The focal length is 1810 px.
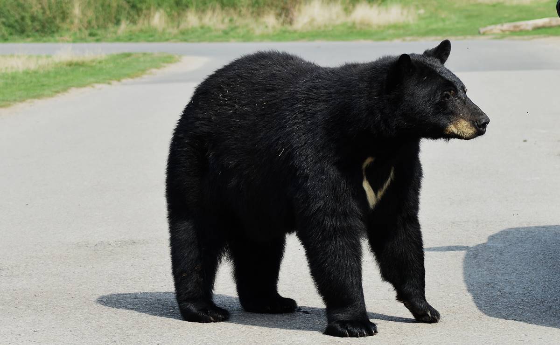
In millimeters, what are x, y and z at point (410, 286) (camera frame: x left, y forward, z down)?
(-837, 11570, 729)

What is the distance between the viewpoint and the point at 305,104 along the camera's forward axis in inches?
436

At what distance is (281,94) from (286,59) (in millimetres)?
814

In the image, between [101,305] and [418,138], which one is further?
[101,305]

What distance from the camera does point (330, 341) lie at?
10523mm

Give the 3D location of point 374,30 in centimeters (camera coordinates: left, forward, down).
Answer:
(-401, 7719, -608)

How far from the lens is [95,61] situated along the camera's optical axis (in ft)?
178

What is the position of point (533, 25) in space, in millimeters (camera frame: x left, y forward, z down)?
(-9501, 67812, -5498)

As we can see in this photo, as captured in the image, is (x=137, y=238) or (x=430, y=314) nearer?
(x=430, y=314)

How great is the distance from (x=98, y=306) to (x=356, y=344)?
2.87 meters

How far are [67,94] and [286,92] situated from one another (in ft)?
96.0

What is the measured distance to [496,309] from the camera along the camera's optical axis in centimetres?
1206

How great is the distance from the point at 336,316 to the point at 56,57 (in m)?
45.5

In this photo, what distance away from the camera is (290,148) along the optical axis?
10.9 meters

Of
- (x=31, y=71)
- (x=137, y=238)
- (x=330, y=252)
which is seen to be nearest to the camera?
(x=330, y=252)

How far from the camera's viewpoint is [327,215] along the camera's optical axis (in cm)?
1057

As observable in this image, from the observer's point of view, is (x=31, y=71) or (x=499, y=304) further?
(x=31, y=71)

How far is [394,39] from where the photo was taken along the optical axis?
6837 cm

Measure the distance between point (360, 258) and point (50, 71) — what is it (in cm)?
3872

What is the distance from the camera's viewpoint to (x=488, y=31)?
70.1 meters

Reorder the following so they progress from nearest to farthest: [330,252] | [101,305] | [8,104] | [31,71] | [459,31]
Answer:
[330,252] → [101,305] → [8,104] → [31,71] → [459,31]

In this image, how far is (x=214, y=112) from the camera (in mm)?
12008

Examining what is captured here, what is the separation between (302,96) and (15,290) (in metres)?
3.50
